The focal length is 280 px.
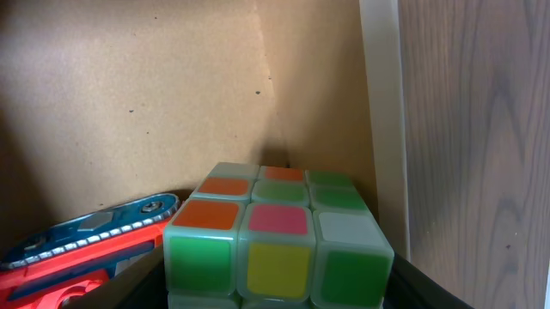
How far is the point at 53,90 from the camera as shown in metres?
0.136

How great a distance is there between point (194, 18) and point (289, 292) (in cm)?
14.1

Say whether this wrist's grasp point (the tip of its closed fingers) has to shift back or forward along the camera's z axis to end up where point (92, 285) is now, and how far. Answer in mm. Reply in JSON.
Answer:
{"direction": "forward", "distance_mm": 29}

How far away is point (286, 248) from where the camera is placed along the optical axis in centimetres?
6.4

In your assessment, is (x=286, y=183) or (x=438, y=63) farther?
(x=438, y=63)

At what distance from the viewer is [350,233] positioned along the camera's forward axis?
0.223 ft

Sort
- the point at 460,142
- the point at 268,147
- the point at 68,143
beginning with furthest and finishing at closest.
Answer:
the point at 460,142 → the point at 268,147 → the point at 68,143

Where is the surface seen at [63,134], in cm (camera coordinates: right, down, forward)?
(-10.7, -1.0, 14.1)

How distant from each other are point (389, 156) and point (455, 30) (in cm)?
18.4

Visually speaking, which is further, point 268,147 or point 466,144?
point 466,144

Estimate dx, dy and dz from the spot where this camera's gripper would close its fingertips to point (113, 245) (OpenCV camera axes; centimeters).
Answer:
(-7.3, 0.8, 3.3)

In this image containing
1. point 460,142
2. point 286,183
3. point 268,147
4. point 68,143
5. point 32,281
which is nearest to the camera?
point 286,183

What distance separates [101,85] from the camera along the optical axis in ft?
0.465

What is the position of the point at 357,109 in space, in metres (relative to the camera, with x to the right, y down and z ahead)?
(0.027, -0.014, 0.088)

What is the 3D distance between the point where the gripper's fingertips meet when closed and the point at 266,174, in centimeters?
2.8

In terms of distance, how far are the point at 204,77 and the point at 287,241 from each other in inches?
4.74

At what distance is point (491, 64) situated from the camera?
227 mm

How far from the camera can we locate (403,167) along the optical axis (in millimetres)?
84

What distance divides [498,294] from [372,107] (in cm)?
38.0

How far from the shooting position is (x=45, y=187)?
14.4 cm

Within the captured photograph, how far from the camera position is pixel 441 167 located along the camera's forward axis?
0.782 ft

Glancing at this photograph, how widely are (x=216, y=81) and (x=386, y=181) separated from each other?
112 millimetres

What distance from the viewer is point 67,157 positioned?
0.474 ft

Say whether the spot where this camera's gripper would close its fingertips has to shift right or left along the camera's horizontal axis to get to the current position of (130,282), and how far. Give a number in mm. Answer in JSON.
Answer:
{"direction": "left", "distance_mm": 30}

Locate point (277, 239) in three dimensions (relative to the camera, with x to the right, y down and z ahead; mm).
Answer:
(1, 20, 64)

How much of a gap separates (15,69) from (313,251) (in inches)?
6.19

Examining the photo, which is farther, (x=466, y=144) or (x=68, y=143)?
(x=466, y=144)
